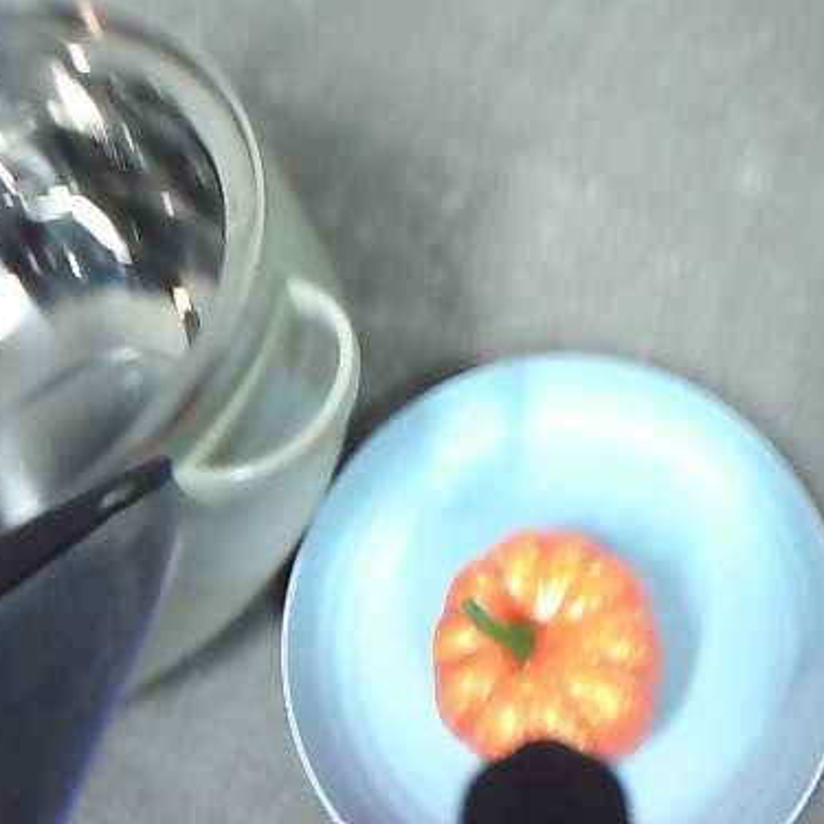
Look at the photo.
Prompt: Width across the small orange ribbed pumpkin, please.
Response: 0.072 meters

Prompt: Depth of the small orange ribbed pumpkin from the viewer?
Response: 0.316 meters

